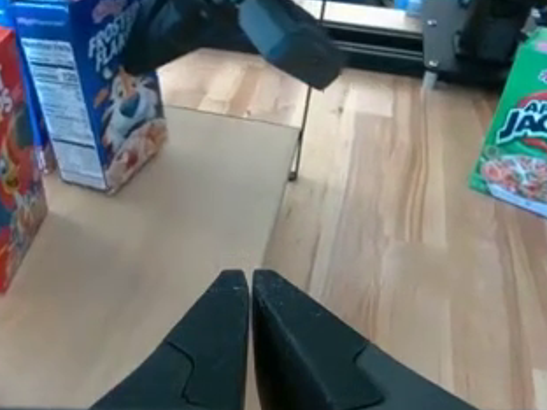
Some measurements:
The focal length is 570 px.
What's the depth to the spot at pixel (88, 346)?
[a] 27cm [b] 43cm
a
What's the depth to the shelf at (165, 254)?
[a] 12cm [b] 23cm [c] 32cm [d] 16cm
c
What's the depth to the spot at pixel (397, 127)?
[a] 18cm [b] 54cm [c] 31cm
b
